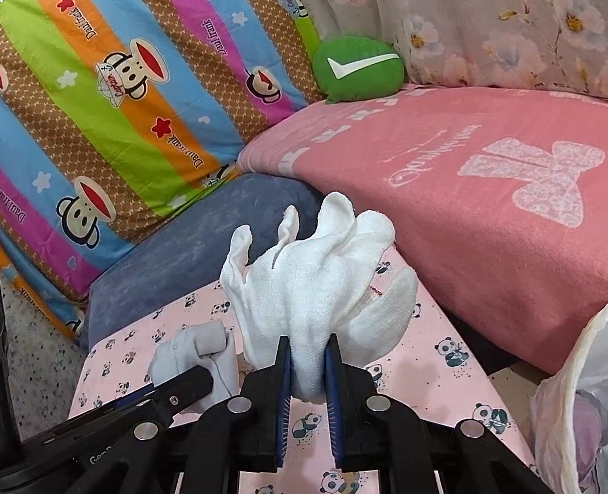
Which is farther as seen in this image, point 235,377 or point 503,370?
point 503,370

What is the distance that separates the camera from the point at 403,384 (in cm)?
25.6

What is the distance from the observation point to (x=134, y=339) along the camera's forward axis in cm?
49.9

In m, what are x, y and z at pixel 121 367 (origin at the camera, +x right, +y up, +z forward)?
(-0.335, -0.210, 0.447)

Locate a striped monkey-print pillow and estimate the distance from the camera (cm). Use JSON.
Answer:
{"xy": [110, 91], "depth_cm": 68.1}

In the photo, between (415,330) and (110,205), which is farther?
(110,205)

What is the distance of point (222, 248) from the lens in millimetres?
692

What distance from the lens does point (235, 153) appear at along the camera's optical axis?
103.6 centimetres

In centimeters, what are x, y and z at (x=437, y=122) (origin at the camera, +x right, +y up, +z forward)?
(31.3, 30.2, 62.8)

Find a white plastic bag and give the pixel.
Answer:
(566,385)

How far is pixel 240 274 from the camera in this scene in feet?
0.473

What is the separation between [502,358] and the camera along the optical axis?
0.430 m

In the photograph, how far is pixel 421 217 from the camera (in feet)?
1.427

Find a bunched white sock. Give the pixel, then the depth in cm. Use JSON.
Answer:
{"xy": [317, 287], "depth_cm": 12.6}

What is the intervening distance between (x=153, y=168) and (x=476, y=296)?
0.917m

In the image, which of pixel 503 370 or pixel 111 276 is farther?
pixel 111 276

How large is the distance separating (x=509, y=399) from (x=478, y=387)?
25.5cm

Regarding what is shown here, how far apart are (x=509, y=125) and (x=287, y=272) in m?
0.629

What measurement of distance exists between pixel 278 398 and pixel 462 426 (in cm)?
5.2

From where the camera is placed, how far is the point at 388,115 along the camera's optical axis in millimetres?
766
